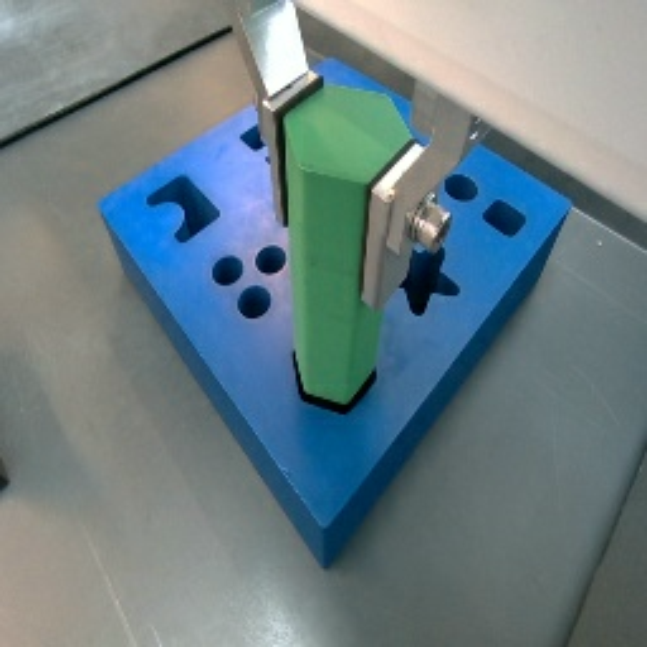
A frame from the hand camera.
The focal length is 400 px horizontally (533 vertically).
Tell me how far into the scene the point at [537, 380] sits, measured from the camera.
=> 10 in
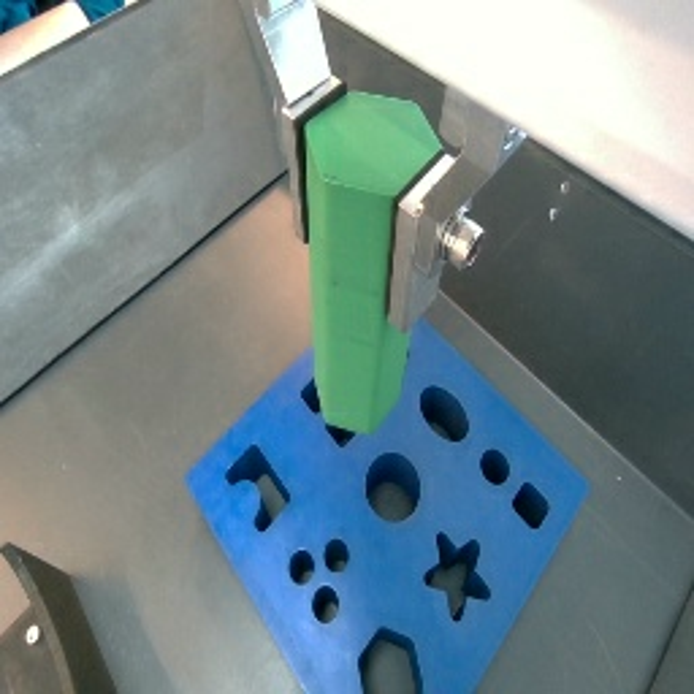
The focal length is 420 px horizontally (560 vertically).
Tell me how far into the scene the peg at [361, 340] sits, measured from the camera.
=> 6 in
